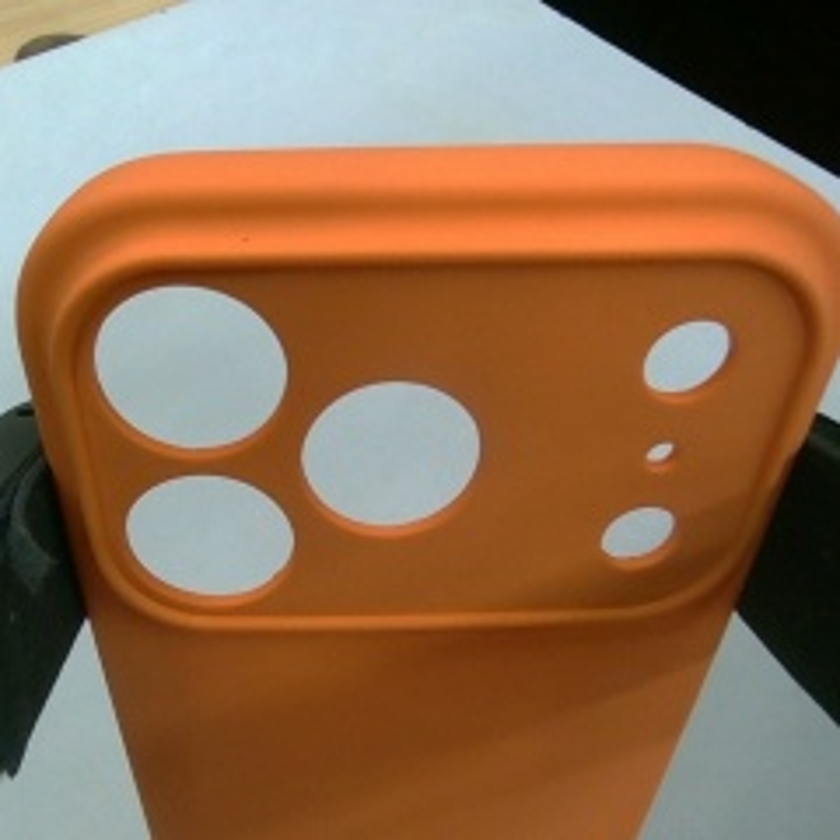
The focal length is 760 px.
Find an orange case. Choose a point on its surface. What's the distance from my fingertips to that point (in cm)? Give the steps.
Where the fingertips would meet: pixel (386, 470), depth: about 11.4 cm
Orange case: pixel (439, 691), depth: about 9.0 cm
Ahead = object depth - fingertip depth = 9.0 - 11.4 = -2.4 cm
Right of the fingertips: about 0.4 cm
Down from the fingertips: about 2.5 cm
Straight-line distance = sqrt(ahead^2 + right^2 + down^2) = sqrt((-2.4)^2 + 0.4^2 + 2.5^2) = 3.5 cm
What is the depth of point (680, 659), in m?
0.087
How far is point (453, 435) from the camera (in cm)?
27.2
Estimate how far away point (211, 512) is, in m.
0.242
